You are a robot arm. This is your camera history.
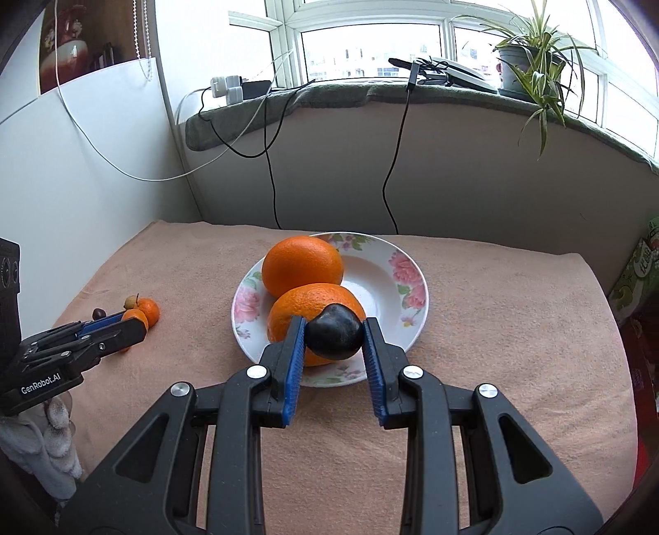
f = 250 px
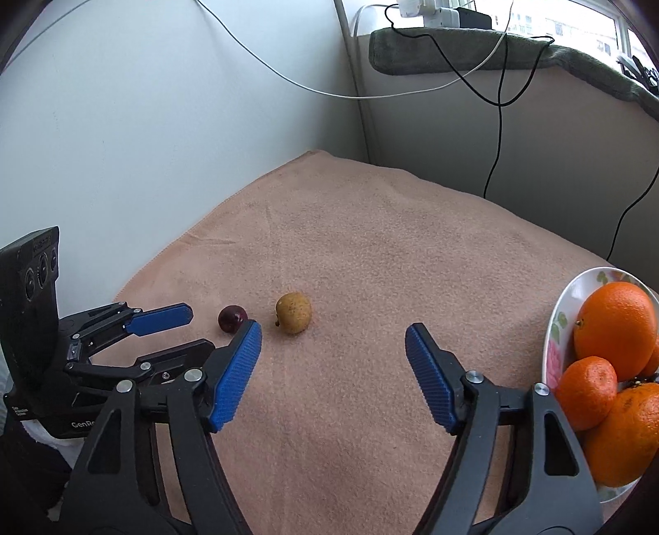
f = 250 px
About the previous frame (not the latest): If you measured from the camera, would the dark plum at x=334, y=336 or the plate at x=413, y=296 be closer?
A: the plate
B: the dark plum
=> B
